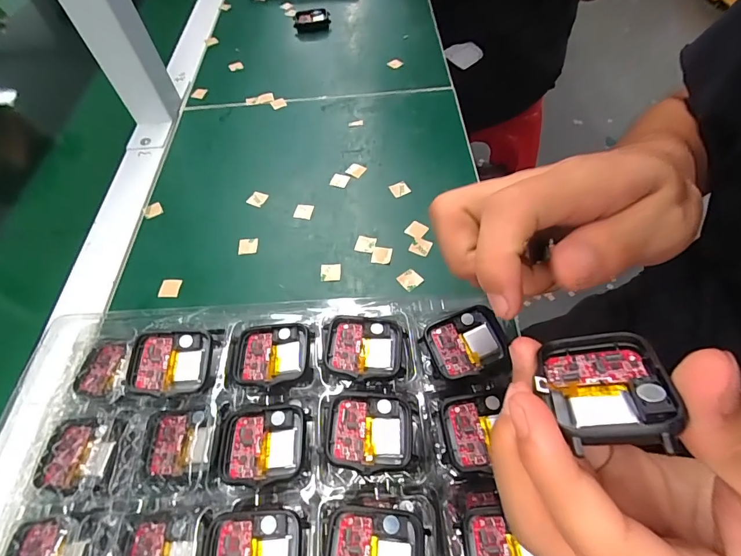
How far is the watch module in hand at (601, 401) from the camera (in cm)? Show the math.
Edges: (535, 392), (678, 393)
Actual size ≈ 4.6 cm
Size in the image = √((678 − 535)² + (393 − 392)²) = 143 px
Focal length ≈ 400 px
Depth = focal length × actual size ÷ size in the image = 400 × 4.6 ÷ 143 = 12.9 cm
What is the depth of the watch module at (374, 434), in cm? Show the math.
Edges: (327, 435), (412, 435)
Actual size ≈ 4.3 cm
Size in the image = 412 − 327 = 85 px
Depth = focal length × actual size ÷ size in the image = 400 × 4.3 ÷ 85 = 20.2 cm
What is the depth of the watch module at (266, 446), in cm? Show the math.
Edges: (222, 445), (303, 445)
Actual size ≈ 4.2 cm
Size in the image = 303 − 222 = 81 px
Depth = focal length × actual size ÷ size in the image = 400 × 4.2 ÷ 81 = 20.7 cm
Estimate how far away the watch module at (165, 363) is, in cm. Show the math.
Edges: (131, 363), (209, 363)
Actual size ≈ 4.4 cm
Size in the image = 209 − 131 = 78 px
Depth = focal length × actual size ÷ size in the image = 400 × 4.4 ÷ 78 = 22.6 cm
